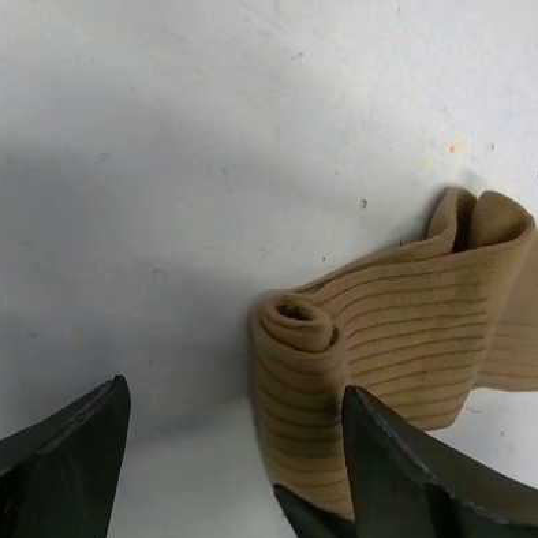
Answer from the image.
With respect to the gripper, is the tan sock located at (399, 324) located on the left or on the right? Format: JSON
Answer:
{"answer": "right"}
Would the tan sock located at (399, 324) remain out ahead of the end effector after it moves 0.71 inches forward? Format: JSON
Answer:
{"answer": true}
